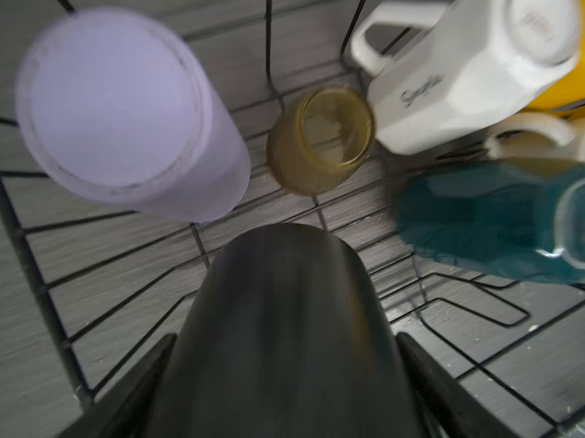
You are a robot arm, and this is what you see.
1. Given the surface at column 90, row 81 and the surface at column 450, row 112, return the one farther from the camera. Answer in JSON.
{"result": "surface at column 450, row 112"}
2. Report the depth value at the surface at column 327, row 423. Answer in inches. Round it. Answer in JSON.
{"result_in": 2}
3. Tell me the distance between the camera and the surface at column 278, row 232. Answer in inches. Round it. Answer in JSON.
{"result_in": 4}
4. In terms of distance to the camera, which is greater: the surface at column 135, row 124 or the surface at column 417, row 66? Answer in JSON.
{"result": "surface at column 417, row 66"}
